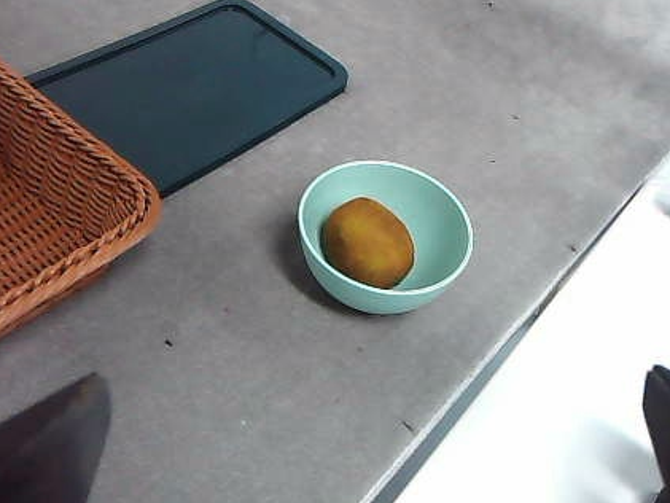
(1) Tell me how much more distant pixel column 419, row 40 is than pixel column 459, row 249. In cm, please. Roughly is fine.
Solution: 24
(2) From the camera, how far is pixel column 557, row 395, in cm? Roughly is fine.
Solution: 48
(3) Which has the larger distance to the camera, pixel column 115, row 105 or pixel column 384, row 438?
Solution: pixel column 115, row 105
(4) How far into the scene is pixel column 328, row 475, counting from the camera, in cm? Roughly is fine.
Solution: 43
